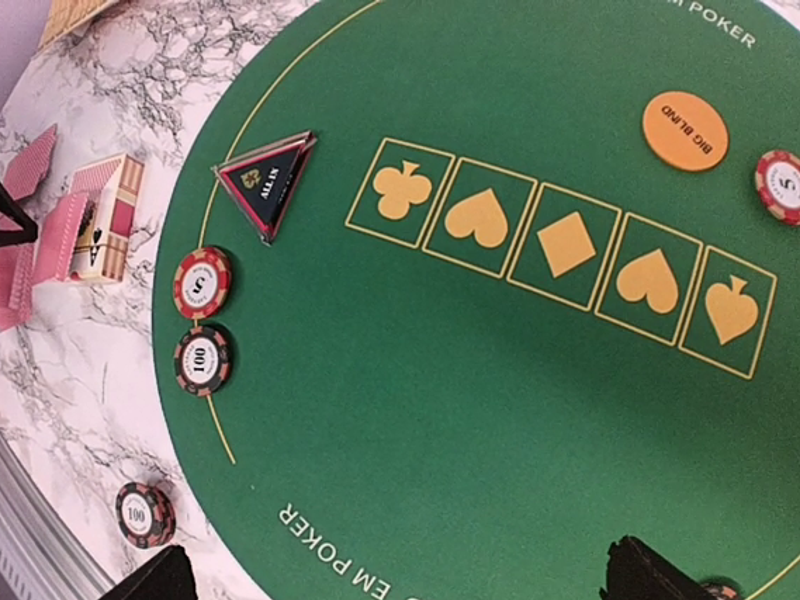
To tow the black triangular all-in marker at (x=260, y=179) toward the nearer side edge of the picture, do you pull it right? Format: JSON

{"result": "no"}

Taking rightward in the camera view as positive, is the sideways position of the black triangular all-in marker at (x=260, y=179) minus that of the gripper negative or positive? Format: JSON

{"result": "negative"}

